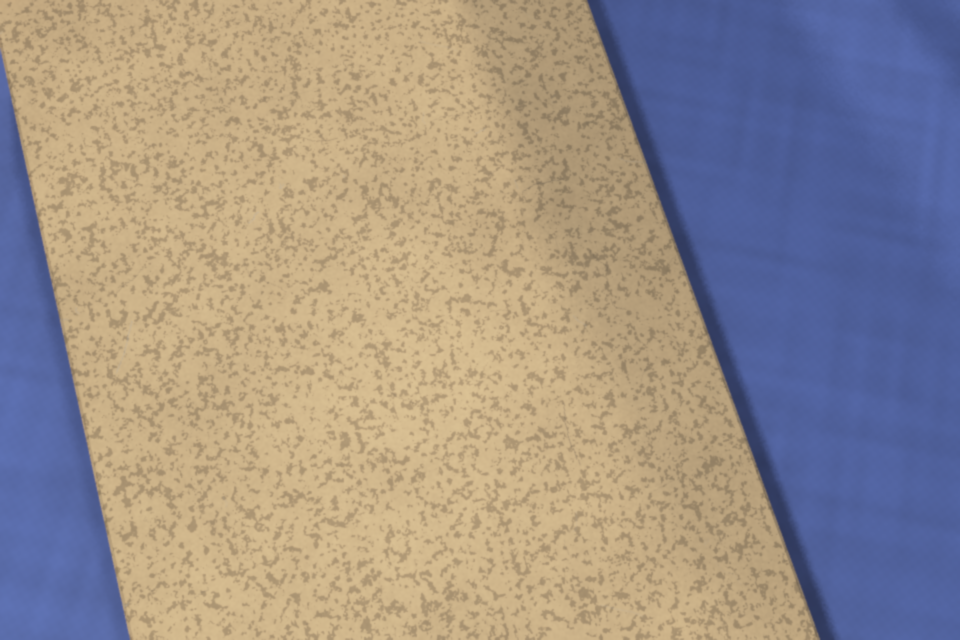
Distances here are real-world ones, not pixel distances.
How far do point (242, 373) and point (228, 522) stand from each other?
30 mm

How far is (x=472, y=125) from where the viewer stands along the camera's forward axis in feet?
0.88

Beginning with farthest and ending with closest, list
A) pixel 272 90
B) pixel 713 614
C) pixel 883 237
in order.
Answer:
1. pixel 883 237
2. pixel 272 90
3. pixel 713 614

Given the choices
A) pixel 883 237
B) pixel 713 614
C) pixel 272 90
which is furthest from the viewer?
pixel 883 237

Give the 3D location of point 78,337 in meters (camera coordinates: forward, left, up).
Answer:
(0.251, 0.083, -0.004)

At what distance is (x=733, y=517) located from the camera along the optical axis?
247 mm

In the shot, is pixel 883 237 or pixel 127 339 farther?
pixel 883 237

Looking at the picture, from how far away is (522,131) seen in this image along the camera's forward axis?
0.880 feet

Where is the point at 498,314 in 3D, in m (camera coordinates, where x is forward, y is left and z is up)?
(0.256, -0.004, 0.001)

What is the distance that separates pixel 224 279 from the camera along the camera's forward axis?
10.07 inches

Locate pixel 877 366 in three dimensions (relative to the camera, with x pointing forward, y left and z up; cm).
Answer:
(28.0, -9.1, -1.1)

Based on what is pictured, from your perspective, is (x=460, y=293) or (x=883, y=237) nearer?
(x=460, y=293)

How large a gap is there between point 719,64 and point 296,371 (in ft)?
0.43

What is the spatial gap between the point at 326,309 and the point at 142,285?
0.127 ft

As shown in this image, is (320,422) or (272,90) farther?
(272,90)

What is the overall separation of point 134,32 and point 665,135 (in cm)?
12.5

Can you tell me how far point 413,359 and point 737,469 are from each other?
70 millimetres

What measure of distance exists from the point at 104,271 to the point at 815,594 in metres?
0.17

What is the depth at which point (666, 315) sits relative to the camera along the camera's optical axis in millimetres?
258

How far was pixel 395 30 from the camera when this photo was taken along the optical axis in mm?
274

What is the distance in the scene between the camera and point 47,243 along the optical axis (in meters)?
0.26

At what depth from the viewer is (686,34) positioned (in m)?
0.30

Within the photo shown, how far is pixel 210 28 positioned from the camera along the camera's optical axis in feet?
0.89
